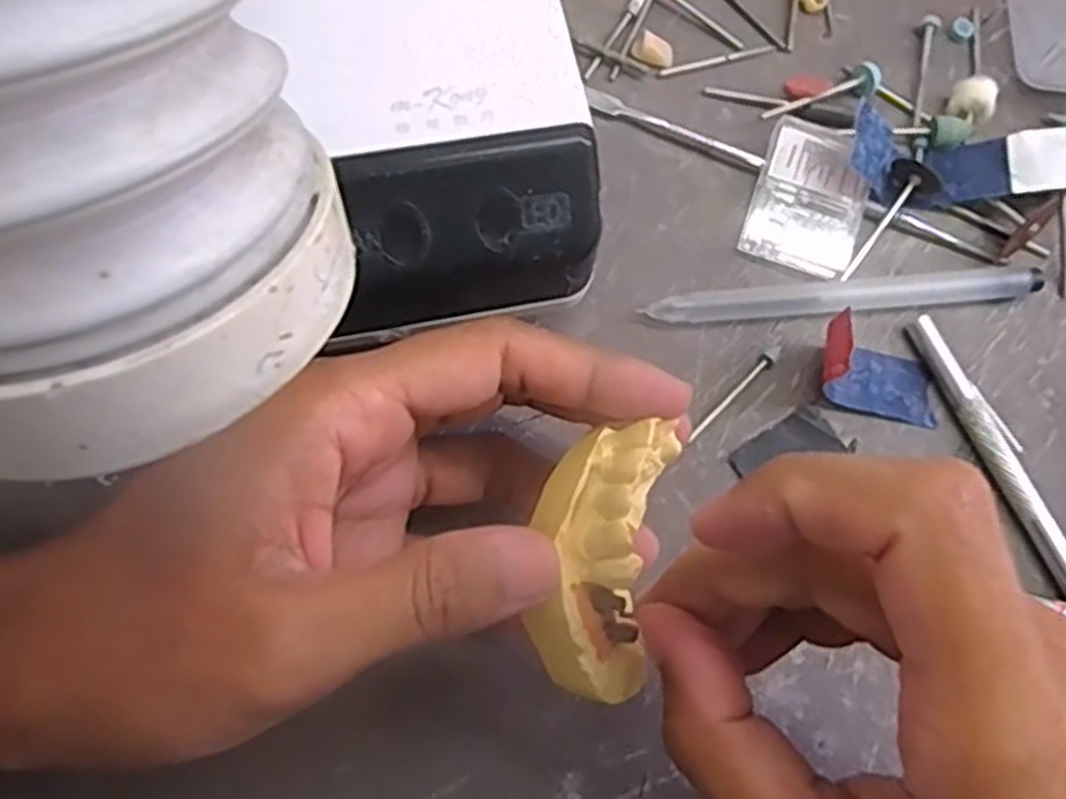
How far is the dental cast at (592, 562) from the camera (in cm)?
19.4
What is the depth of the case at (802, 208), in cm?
27.4
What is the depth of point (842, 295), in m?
0.26
